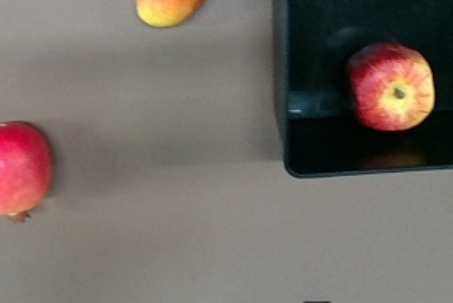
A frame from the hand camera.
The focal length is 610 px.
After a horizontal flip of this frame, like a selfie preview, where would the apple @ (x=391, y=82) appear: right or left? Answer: left
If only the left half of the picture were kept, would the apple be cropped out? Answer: yes
